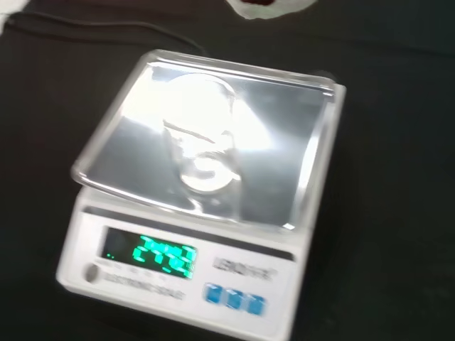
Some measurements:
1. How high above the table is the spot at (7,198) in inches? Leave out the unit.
0.0
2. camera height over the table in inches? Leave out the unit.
14.0
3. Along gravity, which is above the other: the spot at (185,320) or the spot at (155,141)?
spot at (155,141)
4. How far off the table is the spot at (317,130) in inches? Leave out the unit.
2.7
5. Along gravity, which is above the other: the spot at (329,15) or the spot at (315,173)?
spot at (315,173)
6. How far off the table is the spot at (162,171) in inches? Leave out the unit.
2.7
